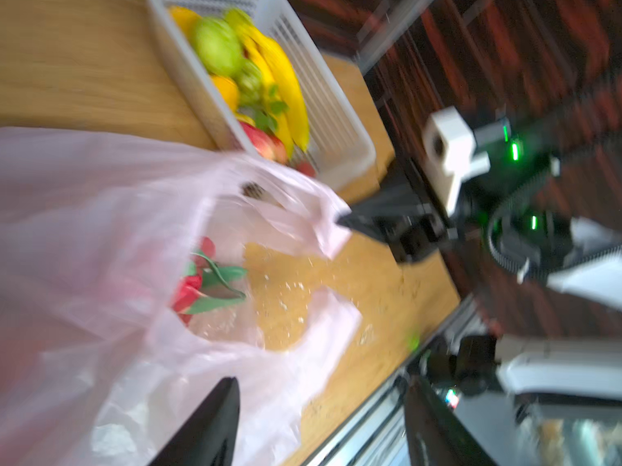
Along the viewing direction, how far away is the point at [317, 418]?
15.0 inches
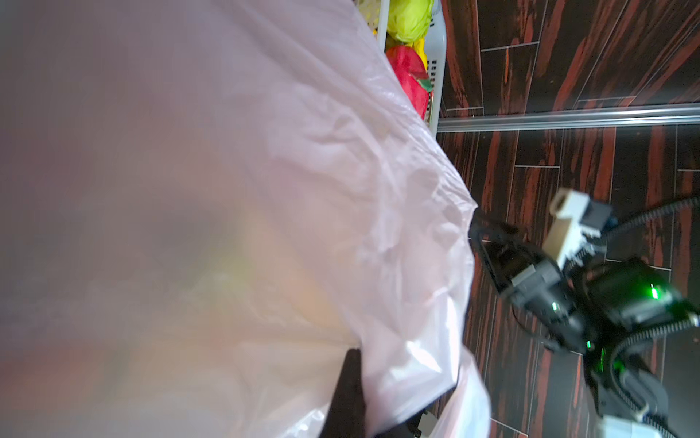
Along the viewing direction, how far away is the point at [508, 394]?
25.9 inches
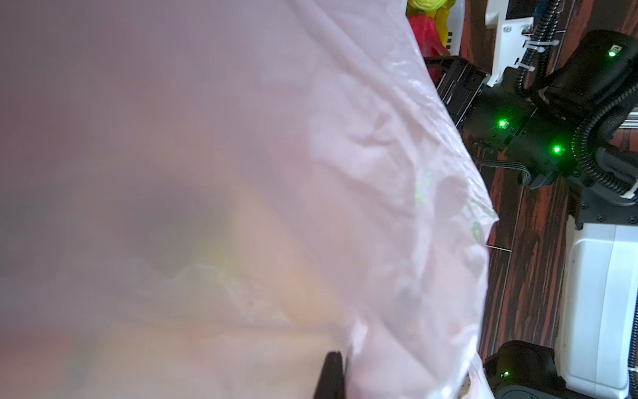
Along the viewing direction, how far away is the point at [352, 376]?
3.0 inches
